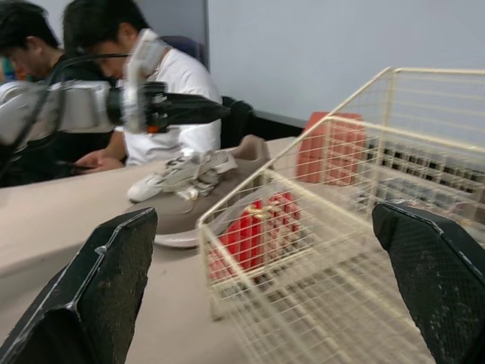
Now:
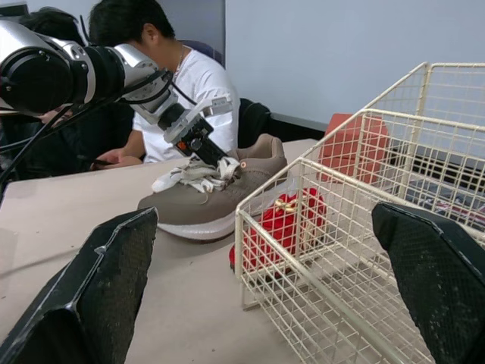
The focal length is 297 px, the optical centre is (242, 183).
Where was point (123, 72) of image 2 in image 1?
moved
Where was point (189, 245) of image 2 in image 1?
[163, 254]
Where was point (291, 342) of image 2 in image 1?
[258, 353]
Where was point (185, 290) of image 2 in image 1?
[156, 302]
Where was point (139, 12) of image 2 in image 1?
[114, 11]
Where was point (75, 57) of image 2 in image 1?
moved
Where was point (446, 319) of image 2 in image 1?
on the gripper
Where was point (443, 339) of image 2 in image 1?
on the gripper
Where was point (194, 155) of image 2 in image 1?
moved
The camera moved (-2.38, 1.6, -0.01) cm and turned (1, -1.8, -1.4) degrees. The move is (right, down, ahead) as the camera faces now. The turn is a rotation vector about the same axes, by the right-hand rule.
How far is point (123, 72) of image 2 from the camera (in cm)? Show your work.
Match in image 1: it moved, so can't triangulate
Depth ≈ 34.2 cm
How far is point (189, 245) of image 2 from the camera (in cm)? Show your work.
Match in image 1: (163, 254)
Lens distortion: small
Corrected for the turn = (163, 254) rotated by (-1, 1.8, 1.4) degrees = (171, 257)
Shift in x = 171 - 189 = -18 px
Pixels from centre = 171 - 242 = -71 px
Depth = (focal length · move right - pixels from centre · move ahead) / shift = (297 · (-2.38) - (-71) · (-0.01)) / (-18) = (-706.86 - 0.71) / (-18) = -707.57 / (-18) = 39.3 cm
